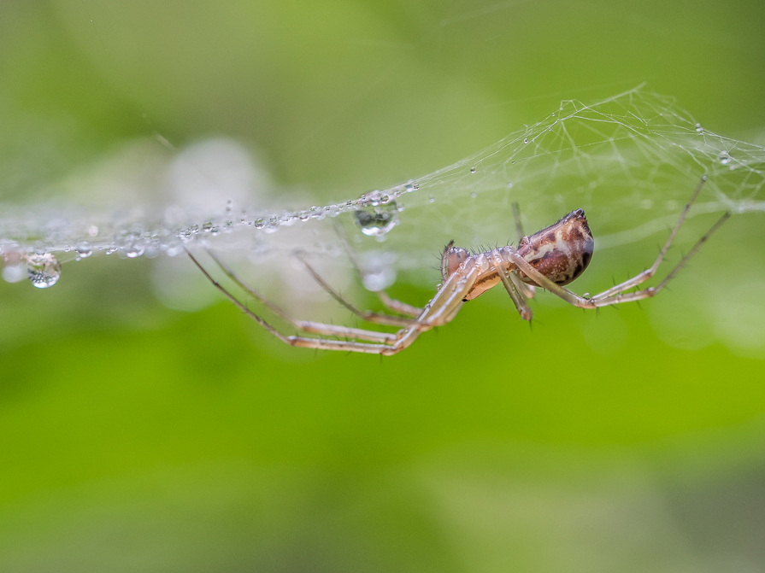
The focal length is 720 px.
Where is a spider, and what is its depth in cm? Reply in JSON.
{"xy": [468, 283], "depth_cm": 2.5}
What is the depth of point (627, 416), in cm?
2.6
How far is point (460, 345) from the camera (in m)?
0.027
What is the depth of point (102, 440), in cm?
2.4
